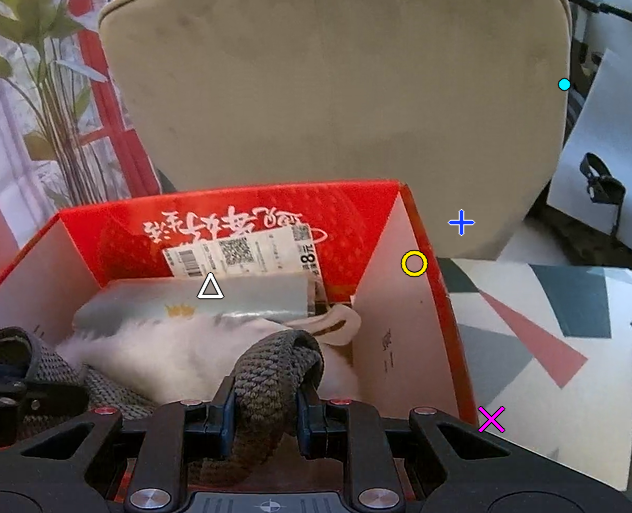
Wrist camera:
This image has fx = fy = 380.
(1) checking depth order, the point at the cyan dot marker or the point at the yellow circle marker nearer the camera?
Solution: The point at the yellow circle marker is closer to the camera.
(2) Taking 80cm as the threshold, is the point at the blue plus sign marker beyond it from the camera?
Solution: Nope.
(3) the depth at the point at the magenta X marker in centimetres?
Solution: 25.4cm from the camera.
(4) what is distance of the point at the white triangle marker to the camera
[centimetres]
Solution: 27.2cm.
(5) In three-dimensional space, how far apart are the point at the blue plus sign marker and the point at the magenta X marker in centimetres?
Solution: The distance is about 21.3cm.
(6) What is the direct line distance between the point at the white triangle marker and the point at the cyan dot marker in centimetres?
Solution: The distance is about 34.8cm.
